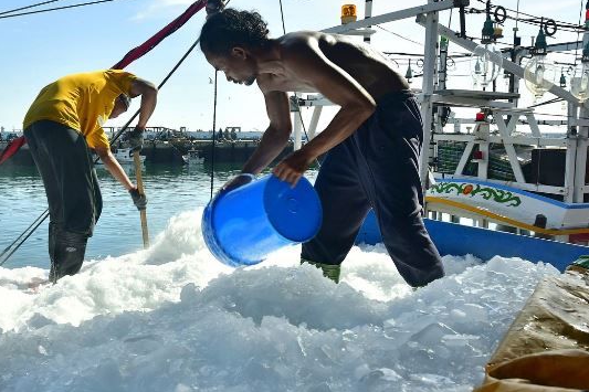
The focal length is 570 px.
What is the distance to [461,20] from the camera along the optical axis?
7160 mm

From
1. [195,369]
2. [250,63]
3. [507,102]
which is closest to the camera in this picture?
[195,369]

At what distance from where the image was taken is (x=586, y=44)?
9043 mm

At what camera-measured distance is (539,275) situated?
2733 mm

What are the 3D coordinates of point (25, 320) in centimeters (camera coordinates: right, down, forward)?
(-133, 62, 269)

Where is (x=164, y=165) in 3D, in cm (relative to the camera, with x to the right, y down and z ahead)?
(-1038, -247, 4409)

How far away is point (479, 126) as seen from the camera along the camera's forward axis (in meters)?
9.63

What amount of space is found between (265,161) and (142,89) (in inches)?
62.8

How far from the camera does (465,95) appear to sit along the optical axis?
7.47 meters

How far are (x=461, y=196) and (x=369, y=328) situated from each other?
7019 millimetres

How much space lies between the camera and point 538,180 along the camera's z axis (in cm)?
931

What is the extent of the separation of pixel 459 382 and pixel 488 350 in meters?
0.24

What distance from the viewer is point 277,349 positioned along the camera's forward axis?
2.00 metres

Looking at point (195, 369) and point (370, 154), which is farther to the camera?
point (370, 154)

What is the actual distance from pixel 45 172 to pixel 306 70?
227cm

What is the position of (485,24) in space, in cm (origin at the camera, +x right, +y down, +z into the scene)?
(250, -230, 800)

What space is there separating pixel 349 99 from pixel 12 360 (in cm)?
178

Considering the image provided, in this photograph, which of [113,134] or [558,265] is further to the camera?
[113,134]

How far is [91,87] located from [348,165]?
7.01 feet

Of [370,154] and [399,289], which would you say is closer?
[370,154]

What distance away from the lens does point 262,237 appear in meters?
3.24

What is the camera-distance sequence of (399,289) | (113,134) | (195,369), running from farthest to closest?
1. (113,134)
2. (399,289)
3. (195,369)

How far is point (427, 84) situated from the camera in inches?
279
